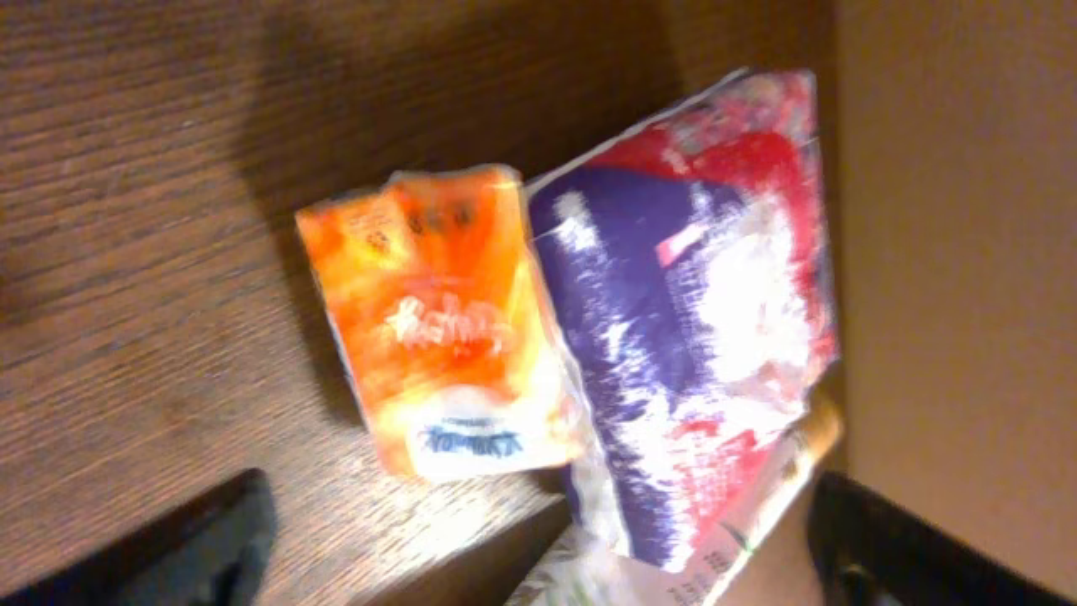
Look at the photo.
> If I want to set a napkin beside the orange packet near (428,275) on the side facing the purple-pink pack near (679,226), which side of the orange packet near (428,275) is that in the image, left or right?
right
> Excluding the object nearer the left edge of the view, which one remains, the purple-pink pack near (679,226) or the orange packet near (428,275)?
the purple-pink pack
